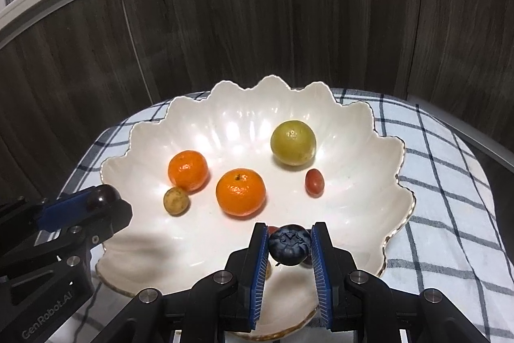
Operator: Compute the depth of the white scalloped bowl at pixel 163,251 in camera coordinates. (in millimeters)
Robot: 198 millimeters.
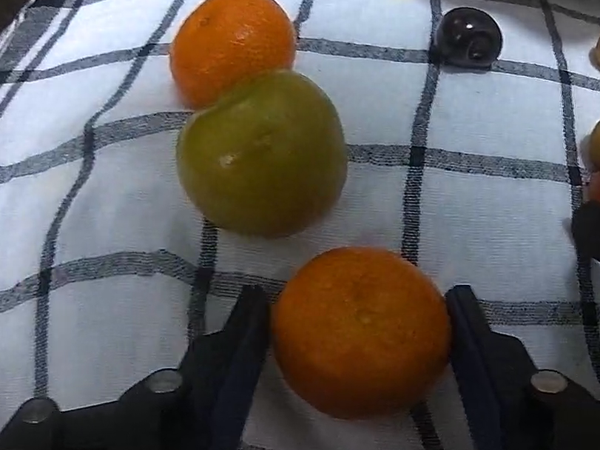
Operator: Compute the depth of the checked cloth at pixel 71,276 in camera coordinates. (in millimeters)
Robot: 123 millimeters.
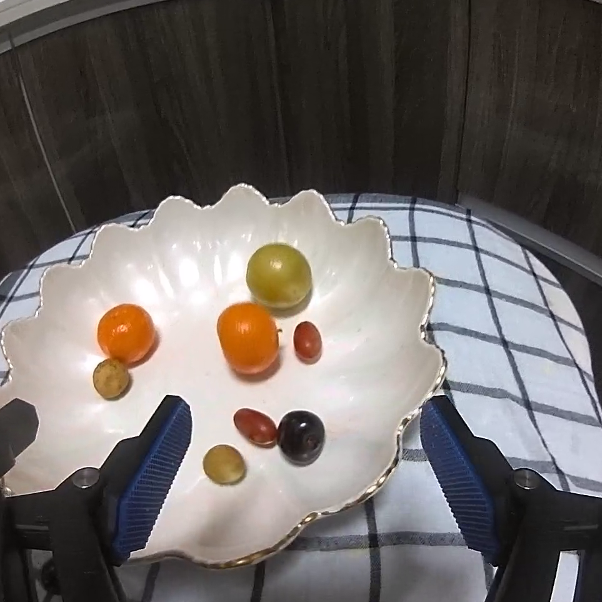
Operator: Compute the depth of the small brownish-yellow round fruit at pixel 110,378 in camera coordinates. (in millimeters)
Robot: 232 millimeters.
